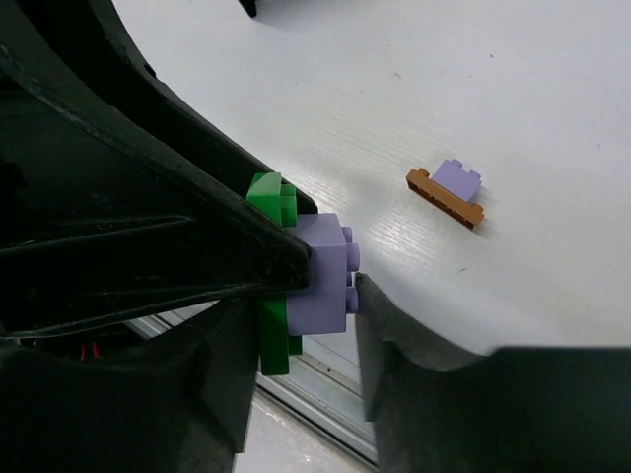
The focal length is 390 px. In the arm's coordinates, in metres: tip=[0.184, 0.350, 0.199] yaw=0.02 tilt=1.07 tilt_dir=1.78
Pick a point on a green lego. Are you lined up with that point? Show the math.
Green lego: at (268, 326)
Going straight down, the gripper lands at: (308, 283)
Gap right in the image ≈ -0.003 m
Gap up in the image ≈ -0.015 m
Image right, in the arm's axes = (cos(yaw), sin(yaw)) = (cos(0.02), sin(0.02)) = (1.000, 0.020)
Image up, in the arm's axes = (-sin(yaw), cos(yaw)) = (-0.020, 1.000)
Move = gap right × image right + gap up × image up = -0.003 × (1.000, 0.020) + (-0.015) × (-0.020, 1.000) = (-0.003, -0.015) m
Target = tip + move = (0.184, 0.350) + (-0.003, -0.015) = (0.181, 0.335) m
Distance to move = √((-0.003)² + (-0.015)²) = 0.015 m
Lined up (within 0.02 m)? 0.015 < 0.02, so yes
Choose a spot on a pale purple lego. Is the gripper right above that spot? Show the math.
Pale purple lego: at (325, 275)
Going straight down, the gripper lands at: (308, 283)
Gap right in the image ≈ 0.017 m
Gap up in the image ≈ 0.002 m
Image right, in the arm's axes = (cos(yaw), sin(yaw)) = (cos(0.02), sin(0.02)) = (1.000, 0.020)
Image up, in the arm's axes = (-sin(yaw), cos(yaw)) = (-0.020, 1.000)
Move = gap right × image right + gap up × image up = 0.017 × (1.000, 0.020) + 0.002 × (-0.020, 1.000) = (0.017, 0.002) m
Target = tip + move = (0.184, 0.350) + (0.017, 0.002) = (0.201, 0.352) m
Distance to move = √(0.017² + 0.002²) = 0.017 m
Lined up (within 0.02 m)? 0.017 < 0.02, so yes
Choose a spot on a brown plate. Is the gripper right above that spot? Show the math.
Brown plate: at (446, 192)
Going straight down, the gripper lands at: (308, 283)
Gap right in the image ≈ 0.048 m
Gap up in the image ≈ 0.072 m
Image right, in the arm's axes = (cos(yaw), sin(yaw)) = (cos(0.02), sin(0.02)) = (1.000, 0.020)
Image up, in the arm's axes = (-sin(yaw), cos(yaw)) = (-0.020, 1.000)
Move = gap right × image right + gap up × image up = 0.048 × (1.000, 0.020) + 0.072 × (-0.020, 1.000) = (0.047, 0.073) m
Target = tip + move = (0.184, 0.350) + (0.047, 0.073) = (0.231, 0.423) m
Distance to move = √(0.047² + 0.073²) = 0.087 m
Lined up (within 0.02 m)? 0.087 ≥ 0.02, so no
